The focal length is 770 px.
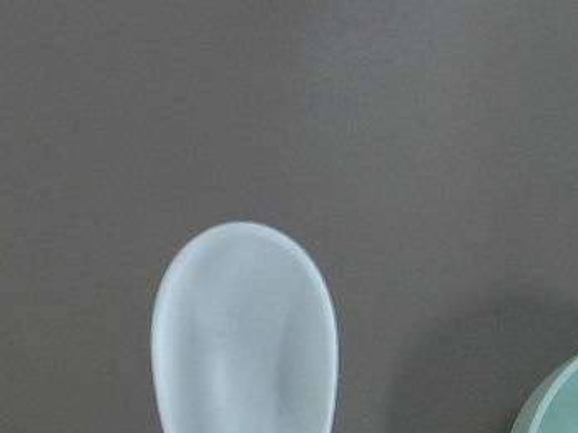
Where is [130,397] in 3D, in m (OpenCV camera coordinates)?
(-0.070, 0.081, 0.334)

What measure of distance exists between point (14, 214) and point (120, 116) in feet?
0.225

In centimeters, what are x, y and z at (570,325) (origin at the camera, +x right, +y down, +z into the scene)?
(13.4, 5.3, 38.5)

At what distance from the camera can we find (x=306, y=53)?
39.4 centimetres

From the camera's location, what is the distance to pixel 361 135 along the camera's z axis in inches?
15.32

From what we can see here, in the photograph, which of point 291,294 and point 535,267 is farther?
point 535,267

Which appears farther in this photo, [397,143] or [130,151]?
[397,143]

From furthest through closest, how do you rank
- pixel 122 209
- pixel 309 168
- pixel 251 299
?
1. pixel 309 168
2. pixel 122 209
3. pixel 251 299

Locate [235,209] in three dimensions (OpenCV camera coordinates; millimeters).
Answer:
(-26, -3, 367)

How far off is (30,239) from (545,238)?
0.247 m

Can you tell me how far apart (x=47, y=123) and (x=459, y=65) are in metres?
0.207

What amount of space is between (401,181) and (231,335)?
22.3 centimetres

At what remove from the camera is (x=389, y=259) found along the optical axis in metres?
0.375

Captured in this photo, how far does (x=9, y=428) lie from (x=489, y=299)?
23.1 cm

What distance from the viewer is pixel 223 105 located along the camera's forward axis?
0.379 m

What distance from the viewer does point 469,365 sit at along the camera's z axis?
14.54 inches

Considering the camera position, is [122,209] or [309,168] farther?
[309,168]

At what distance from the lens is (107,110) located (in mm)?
366

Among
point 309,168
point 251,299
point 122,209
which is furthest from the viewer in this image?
point 309,168

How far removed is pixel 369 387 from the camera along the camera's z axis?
357 millimetres

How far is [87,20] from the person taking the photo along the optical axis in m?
0.375

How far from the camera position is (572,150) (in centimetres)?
41.0

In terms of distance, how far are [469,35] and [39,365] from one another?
0.269 m
